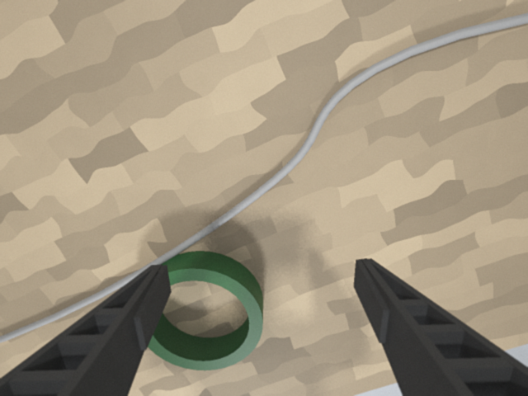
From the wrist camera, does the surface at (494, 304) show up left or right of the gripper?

right

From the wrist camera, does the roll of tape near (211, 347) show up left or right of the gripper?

left

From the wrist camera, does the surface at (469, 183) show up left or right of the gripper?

right

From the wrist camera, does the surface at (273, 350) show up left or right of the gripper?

right

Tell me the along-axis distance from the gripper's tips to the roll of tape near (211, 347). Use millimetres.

about 109 millimetres

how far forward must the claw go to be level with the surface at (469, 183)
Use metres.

about 0.115 metres

